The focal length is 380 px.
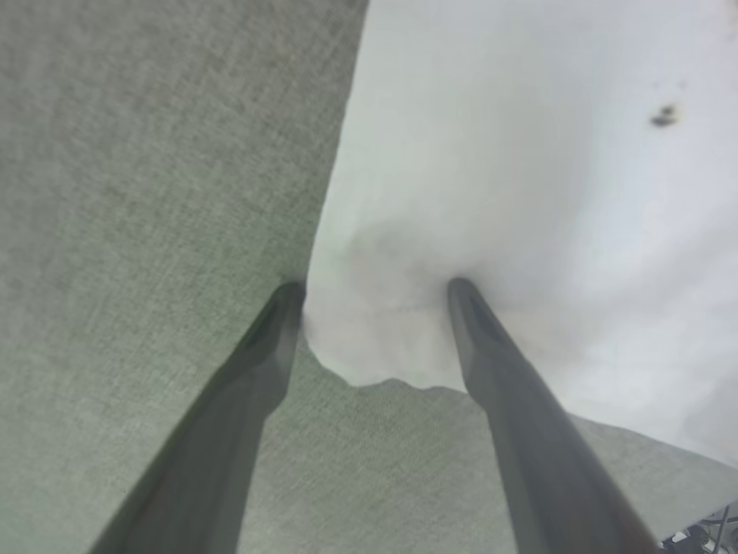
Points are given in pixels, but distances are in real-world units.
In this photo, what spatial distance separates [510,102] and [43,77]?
9.5 cm

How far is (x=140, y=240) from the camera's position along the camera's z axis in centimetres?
8.6

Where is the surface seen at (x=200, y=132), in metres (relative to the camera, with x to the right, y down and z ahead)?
(-0.031, -0.027, 0.071)

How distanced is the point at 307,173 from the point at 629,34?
66 millimetres

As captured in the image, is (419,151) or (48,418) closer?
(419,151)

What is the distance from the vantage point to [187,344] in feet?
0.34

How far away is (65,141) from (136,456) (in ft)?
0.35

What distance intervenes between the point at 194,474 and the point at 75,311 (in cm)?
6.8

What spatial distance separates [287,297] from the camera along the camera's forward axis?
0.09 m

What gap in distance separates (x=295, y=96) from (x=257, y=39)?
1.0cm

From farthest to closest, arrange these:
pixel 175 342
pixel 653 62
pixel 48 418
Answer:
pixel 48 418 → pixel 175 342 → pixel 653 62

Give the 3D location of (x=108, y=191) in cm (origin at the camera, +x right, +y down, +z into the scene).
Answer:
(-5.6, -1.9, 8.3)

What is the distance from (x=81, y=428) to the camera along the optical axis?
130 mm

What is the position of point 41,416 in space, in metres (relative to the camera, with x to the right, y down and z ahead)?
(-0.110, 0.047, 0.130)

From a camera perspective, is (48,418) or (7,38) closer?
(7,38)

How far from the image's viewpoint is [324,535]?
15.0 cm

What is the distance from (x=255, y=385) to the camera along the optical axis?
76mm

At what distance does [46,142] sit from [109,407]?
0.267ft

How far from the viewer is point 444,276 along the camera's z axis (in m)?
0.10

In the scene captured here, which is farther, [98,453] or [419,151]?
[98,453]

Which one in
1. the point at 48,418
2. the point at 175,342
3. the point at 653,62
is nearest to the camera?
the point at 653,62

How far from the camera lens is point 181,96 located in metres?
0.07

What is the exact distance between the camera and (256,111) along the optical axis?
0.223 ft
